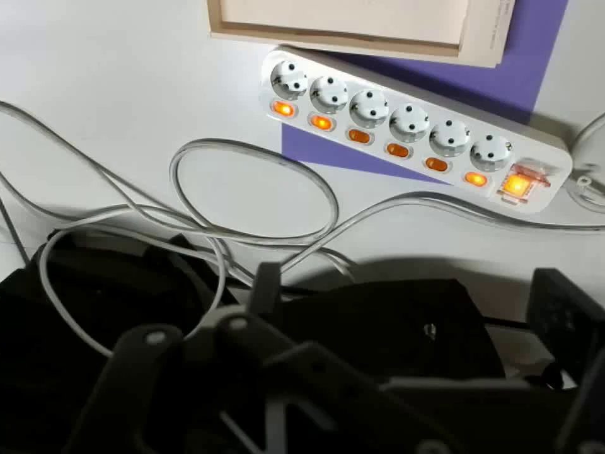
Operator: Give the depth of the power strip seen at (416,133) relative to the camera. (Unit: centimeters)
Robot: 46.8
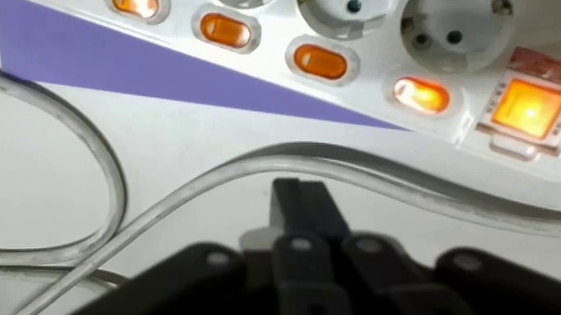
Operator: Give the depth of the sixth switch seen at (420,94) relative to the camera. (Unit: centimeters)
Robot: 25.3
